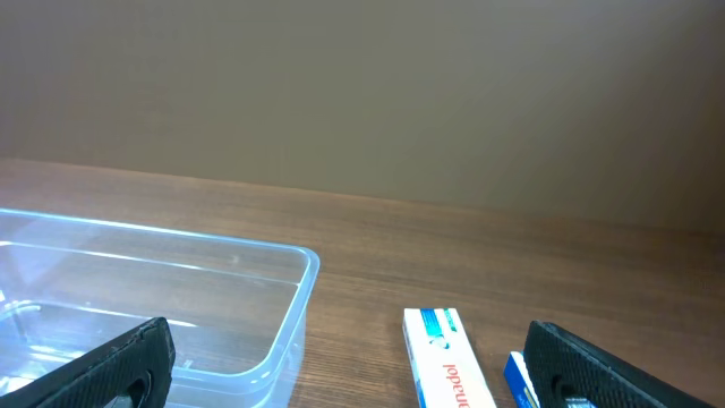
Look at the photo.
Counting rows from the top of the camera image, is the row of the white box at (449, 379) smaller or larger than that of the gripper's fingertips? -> larger
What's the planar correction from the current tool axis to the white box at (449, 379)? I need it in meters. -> 0.069 m right and 0.172 m down
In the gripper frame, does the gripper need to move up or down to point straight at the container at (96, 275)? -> down
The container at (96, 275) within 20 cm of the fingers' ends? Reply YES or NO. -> NO
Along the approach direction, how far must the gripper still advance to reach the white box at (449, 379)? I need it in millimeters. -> 131 mm
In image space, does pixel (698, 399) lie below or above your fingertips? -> below
